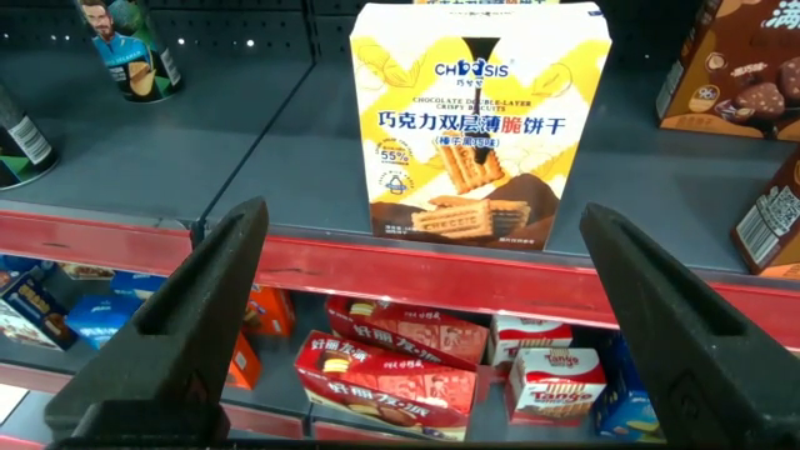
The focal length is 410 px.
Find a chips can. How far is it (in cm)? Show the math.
Location: (131, 49)
Opposite edges: (103, 59), (154, 30)
Size in the image = √((154 - 103)² + (59 - 30)²) = 59 px
Physical size ≈ 5.7 cm
Distance from the camera = focal length × physical size / size in the image = 410 × 5.7 / 59 = 39.6 cm
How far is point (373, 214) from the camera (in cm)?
25.6
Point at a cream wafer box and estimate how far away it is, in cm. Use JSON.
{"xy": [556, 376], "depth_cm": 47.8}
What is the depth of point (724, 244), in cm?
26.6
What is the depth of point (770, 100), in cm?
31.7
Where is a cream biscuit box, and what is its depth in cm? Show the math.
Location: (476, 95)
Opposite edges: (362, 126), (583, 125)
Size in the image = √((583 - 362)² + (126 - 125)²) = 221 px
Physical size ≈ 10.8 cm
Distance from the camera = focal length × physical size / size in the image = 410 × 10.8 / 221 = 20.0 cm
